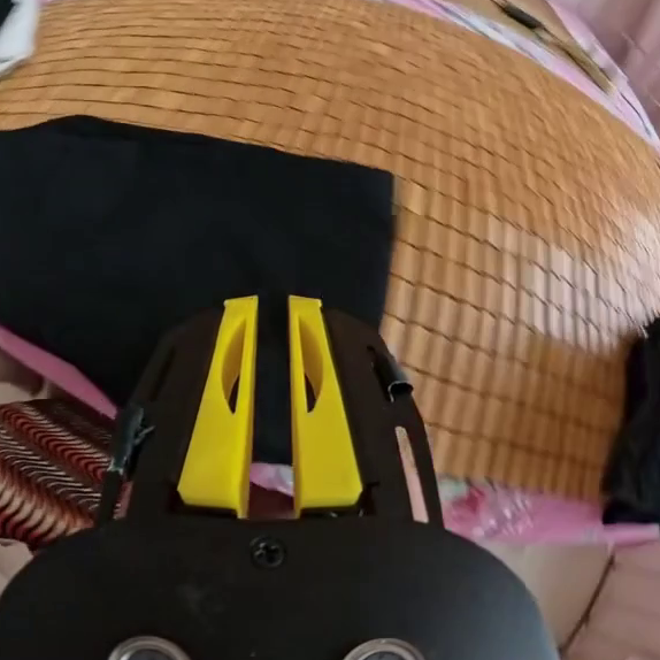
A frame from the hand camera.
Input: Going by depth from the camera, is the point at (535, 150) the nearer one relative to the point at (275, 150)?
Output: no
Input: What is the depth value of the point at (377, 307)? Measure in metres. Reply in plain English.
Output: The camera is 0.321 m from the point at (377, 307).
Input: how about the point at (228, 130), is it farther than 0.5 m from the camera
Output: no
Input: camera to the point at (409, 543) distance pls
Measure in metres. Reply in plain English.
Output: 0.050 m or so.
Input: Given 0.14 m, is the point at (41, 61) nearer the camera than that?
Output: no
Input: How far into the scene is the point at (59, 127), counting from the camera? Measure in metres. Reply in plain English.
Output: 0.303 m.
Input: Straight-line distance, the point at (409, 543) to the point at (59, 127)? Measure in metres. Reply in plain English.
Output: Close to 0.580 m.
